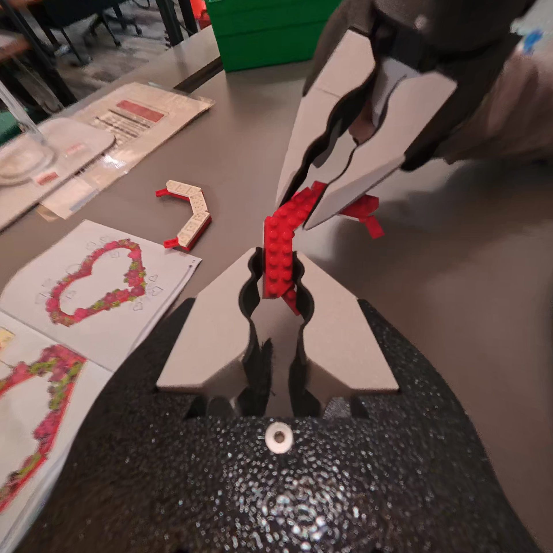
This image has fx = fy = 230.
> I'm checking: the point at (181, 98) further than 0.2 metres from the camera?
Yes.
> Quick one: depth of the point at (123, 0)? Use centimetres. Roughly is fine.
126 centimetres.
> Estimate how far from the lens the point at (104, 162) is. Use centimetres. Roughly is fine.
34 centimetres.
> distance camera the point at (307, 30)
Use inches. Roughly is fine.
16 inches.
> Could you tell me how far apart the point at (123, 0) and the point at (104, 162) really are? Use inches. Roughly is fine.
68 inches.
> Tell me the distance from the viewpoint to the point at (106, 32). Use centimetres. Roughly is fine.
302 centimetres.
